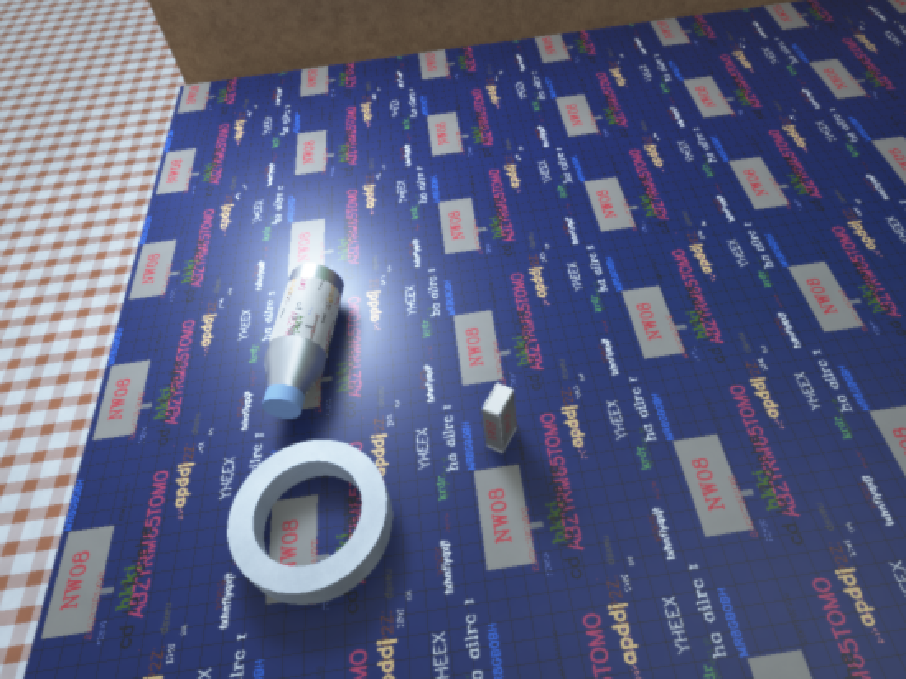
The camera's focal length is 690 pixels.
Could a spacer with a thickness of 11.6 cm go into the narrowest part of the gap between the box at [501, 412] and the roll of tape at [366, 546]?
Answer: No.
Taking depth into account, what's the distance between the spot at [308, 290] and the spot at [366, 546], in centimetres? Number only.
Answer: 22.0
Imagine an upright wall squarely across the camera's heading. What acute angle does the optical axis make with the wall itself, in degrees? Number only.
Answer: 37
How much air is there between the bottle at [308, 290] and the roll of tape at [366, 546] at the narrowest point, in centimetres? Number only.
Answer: 3.0
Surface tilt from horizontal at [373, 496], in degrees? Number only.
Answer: 0
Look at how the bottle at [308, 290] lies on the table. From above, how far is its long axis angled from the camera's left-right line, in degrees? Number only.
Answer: 85
